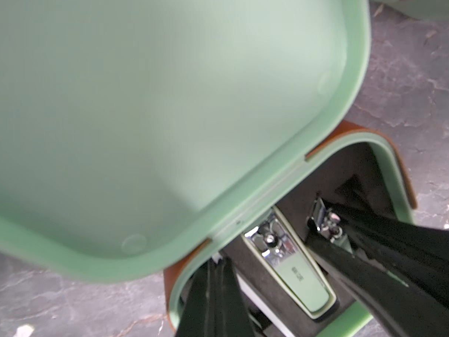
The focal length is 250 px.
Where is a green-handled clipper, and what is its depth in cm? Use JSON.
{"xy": [273, 241], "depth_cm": 10.3}
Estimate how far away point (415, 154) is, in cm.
13.1
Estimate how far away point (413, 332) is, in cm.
7.3
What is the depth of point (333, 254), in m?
0.103
